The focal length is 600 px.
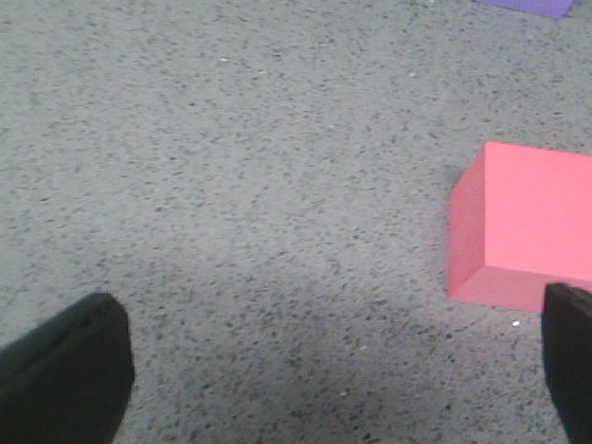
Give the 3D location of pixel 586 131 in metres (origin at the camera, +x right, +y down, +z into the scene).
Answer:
(0.173, -0.054, 0.345)

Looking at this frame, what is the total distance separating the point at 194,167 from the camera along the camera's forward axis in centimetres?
32.6

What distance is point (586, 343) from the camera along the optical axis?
0.295 feet

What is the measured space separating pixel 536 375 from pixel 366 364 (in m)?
0.084

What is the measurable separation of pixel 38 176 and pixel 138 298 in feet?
0.282

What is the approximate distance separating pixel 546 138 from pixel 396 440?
0.191 meters

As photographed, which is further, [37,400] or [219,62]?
[219,62]

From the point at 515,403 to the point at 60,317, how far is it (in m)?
0.251

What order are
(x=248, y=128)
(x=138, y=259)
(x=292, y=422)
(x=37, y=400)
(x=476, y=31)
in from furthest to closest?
(x=476, y=31)
(x=248, y=128)
(x=138, y=259)
(x=292, y=422)
(x=37, y=400)

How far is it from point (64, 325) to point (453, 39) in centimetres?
33.3

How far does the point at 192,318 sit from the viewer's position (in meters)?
0.296

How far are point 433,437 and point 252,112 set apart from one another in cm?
19.4

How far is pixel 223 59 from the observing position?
35.3 cm

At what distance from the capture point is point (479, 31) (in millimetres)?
370

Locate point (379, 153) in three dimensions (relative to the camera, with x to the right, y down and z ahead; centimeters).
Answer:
(4.7, -3.9, 33.4)

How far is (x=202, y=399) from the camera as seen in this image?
0.283m

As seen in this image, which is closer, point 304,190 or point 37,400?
point 37,400

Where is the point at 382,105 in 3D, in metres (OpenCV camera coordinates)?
(0.051, -0.068, 0.346)

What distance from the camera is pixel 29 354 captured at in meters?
0.082

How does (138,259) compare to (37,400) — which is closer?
(37,400)

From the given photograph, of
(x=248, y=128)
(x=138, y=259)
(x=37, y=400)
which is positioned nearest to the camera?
(x=37, y=400)

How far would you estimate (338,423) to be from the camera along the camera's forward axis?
0.281 meters

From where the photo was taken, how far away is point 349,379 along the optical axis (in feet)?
0.946
